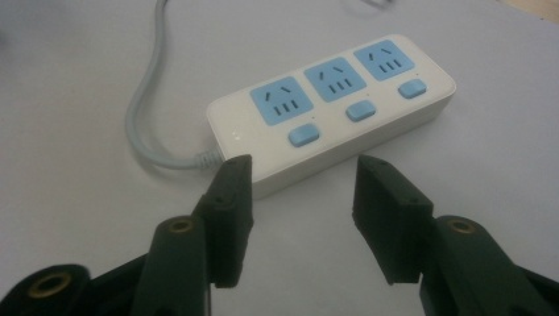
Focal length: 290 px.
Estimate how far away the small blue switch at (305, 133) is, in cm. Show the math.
Physical size ≈ 1.8 cm
Edges: (290, 140), (317, 129)
Size in pixels = sqrt((317 - 290)^2 + (140 - 129)^2) = 29 px
Distance from the camera = focal length * physical size / size in pixels = 290 * 1.8 / 29 = 18.0 cm
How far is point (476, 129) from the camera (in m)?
0.212
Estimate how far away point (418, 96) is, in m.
0.192
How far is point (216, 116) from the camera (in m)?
0.190
